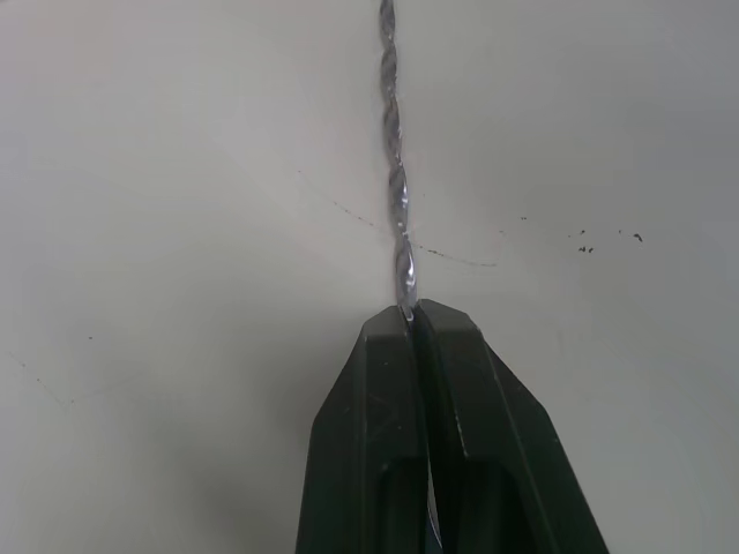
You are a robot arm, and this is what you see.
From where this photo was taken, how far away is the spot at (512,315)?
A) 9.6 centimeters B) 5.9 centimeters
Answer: A
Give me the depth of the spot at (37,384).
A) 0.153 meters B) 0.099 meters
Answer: B
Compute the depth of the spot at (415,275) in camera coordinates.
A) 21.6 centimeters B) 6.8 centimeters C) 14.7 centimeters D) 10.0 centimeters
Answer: D
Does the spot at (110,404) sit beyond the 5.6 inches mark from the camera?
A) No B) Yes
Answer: A
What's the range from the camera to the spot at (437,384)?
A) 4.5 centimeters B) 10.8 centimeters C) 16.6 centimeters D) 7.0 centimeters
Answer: D
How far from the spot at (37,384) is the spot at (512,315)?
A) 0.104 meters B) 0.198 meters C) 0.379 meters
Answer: A
